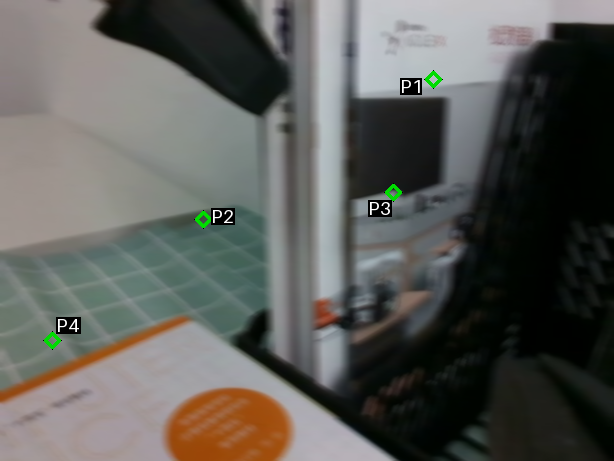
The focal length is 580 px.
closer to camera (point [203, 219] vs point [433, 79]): Point [433, 79]
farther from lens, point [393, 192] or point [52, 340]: Point [52, 340]
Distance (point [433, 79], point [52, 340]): 360 millimeters
